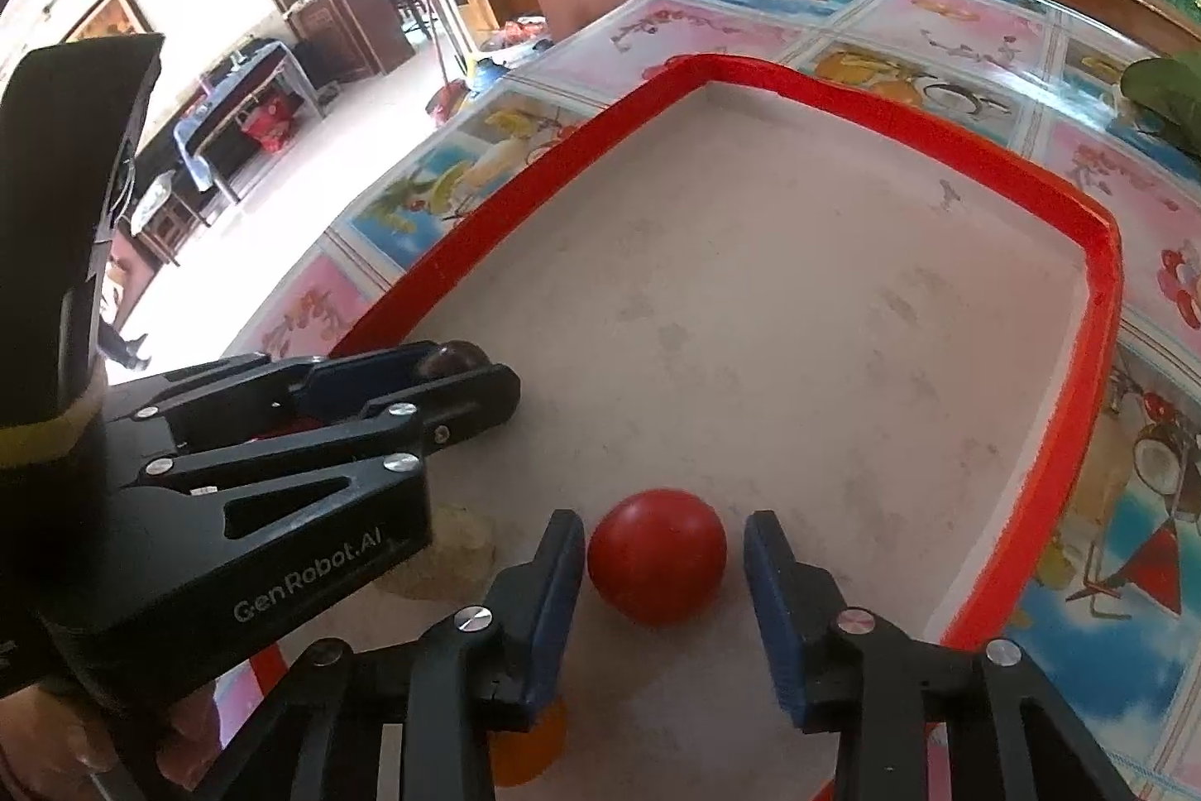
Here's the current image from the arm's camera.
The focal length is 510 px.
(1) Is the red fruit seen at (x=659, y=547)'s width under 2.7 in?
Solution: Yes.
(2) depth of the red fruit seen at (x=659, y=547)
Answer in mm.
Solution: 105 mm.
